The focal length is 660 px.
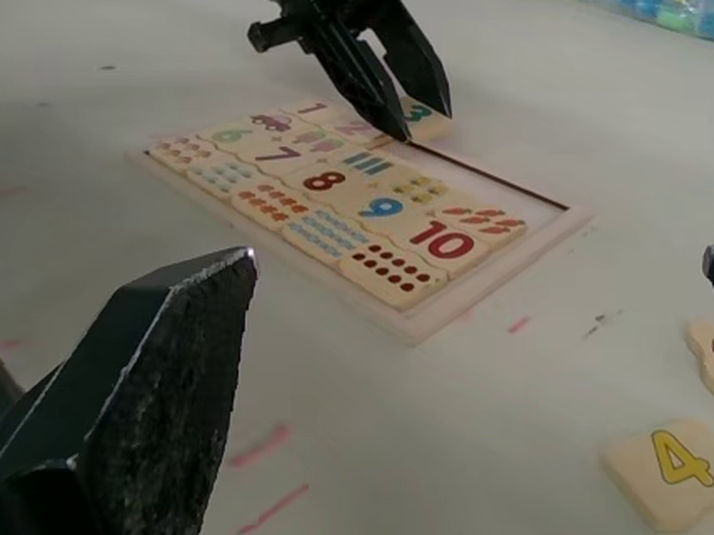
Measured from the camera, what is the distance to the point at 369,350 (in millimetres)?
221

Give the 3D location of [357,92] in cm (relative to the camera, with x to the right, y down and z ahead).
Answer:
(0.0, -9.6, 34.8)

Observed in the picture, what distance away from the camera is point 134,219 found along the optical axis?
29.0cm

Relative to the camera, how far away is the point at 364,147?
13.61 inches

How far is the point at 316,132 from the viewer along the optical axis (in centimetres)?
35.8

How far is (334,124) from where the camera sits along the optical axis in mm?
370

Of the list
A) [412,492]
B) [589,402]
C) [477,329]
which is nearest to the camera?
[412,492]

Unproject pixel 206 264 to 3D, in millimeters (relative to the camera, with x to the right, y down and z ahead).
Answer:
(-20, -1, 91)

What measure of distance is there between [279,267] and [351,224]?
0.041 metres

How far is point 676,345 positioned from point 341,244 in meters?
0.134

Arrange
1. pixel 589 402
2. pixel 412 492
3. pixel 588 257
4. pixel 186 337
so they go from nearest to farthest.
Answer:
pixel 186 337, pixel 412 492, pixel 589 402, pixel 588 257

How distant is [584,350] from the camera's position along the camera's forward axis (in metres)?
0.219

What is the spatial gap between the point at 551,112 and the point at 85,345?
1.228 ft

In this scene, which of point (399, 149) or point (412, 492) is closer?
point (412, 492)

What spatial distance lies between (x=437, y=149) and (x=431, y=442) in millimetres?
198

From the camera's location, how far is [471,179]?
12.65 inches

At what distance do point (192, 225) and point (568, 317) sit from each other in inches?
6.32

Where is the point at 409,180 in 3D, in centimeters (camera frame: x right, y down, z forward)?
(2.6, -4.3, 31.4)

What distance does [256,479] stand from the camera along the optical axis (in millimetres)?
180

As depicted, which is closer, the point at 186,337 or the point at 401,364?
the point at 186,337

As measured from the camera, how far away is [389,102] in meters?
0.339

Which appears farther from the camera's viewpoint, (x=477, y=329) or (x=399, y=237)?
(x=399, y=237)

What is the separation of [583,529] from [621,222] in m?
0.165
